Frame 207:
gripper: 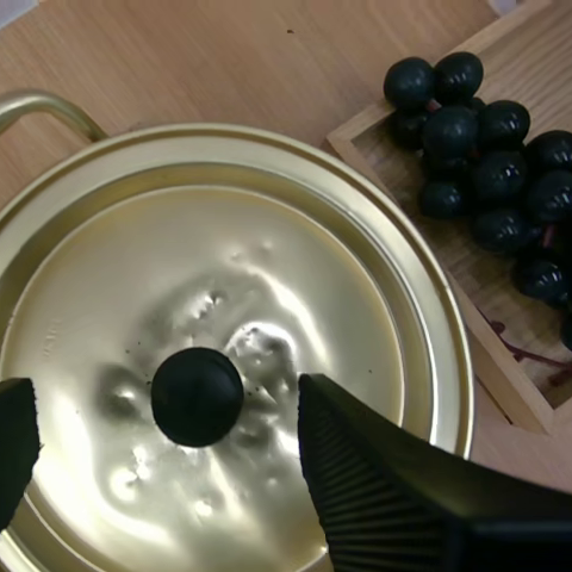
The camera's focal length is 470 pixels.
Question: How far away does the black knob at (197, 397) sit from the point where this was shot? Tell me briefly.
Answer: It's about 12.1 centimeters away.

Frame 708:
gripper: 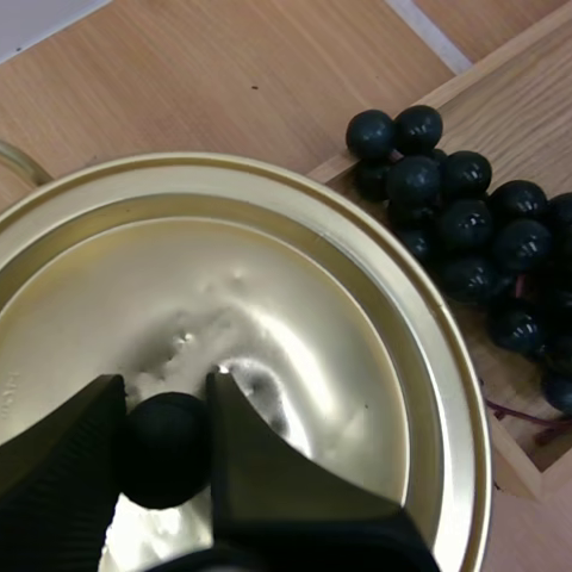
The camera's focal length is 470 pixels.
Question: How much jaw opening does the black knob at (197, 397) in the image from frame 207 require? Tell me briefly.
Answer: I'd put it at 2.5 centimeters.

